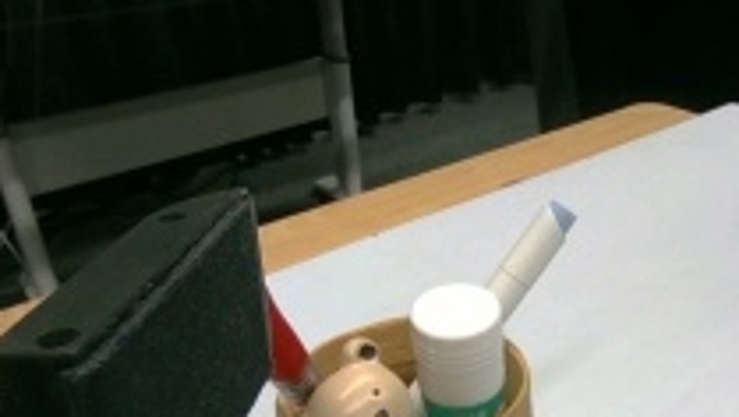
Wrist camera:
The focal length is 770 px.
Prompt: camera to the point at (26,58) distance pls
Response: About 1882 mm.

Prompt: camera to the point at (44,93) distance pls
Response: About 1949 mm.

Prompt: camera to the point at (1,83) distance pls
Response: About 1822 mm.

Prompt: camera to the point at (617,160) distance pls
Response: About 571 mm.

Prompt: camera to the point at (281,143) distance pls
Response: About 2354 mm.

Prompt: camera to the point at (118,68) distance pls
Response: About 2024 mm.

